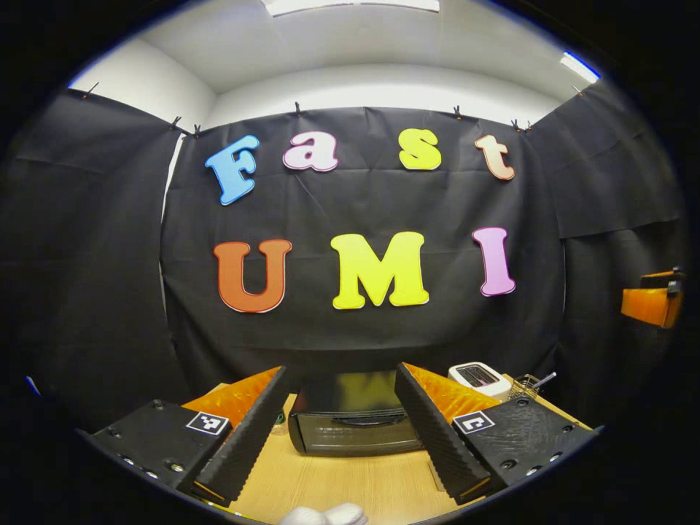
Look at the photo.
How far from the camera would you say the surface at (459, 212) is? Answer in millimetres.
I'd estimate 832 millimetres.
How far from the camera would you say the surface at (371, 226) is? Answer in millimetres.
I'd estimate 860 millimetres.
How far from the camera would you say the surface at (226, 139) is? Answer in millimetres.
I'd estimate 867 millimetres.
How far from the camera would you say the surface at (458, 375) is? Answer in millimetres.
I'd estimate 507 millimetres.
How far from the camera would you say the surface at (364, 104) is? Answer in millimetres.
I'd estimate 928 millimetres.
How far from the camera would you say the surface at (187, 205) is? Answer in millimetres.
I'd estimate 794 millimetres.
